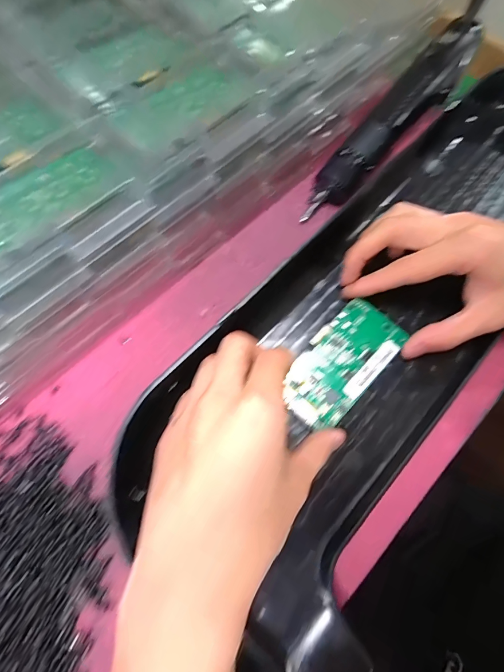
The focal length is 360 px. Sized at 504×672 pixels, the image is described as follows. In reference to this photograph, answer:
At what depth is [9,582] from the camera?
0.196 m

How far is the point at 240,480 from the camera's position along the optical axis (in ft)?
0.534

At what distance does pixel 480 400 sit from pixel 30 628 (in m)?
0.309

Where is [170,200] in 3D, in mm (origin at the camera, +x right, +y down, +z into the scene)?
(-50, -84, 225)

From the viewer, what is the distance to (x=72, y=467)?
0.228 meters

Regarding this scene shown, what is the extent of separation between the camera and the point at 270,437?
0.576 ft

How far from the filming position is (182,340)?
10.35 inches

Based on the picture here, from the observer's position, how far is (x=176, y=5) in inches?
11.58

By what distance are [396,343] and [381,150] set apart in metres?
0.165

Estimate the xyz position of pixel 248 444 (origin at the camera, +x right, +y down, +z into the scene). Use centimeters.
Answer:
(-0.2, 5.1, 17.1)

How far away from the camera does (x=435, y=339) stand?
244 mm

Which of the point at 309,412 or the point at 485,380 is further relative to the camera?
the point at 485,380

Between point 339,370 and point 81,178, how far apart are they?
0.687ft

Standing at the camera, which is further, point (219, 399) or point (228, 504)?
point (219, 399)

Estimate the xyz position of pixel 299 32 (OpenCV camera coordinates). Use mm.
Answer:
(34, -218, 263)

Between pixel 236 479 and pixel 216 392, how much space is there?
43 mm

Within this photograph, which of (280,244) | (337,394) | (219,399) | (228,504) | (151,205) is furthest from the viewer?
(280,244)

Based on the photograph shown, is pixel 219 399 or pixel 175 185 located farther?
pixel 175 185

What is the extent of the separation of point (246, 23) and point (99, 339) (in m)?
0.264

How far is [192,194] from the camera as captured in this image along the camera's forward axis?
235mm

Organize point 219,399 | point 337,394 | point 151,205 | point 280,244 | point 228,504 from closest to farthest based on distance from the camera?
point 228,504 → point 219,399 → point 151,205 → point 337,394 → point 280,244

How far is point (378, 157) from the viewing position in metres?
0.300

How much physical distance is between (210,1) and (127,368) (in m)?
0.295
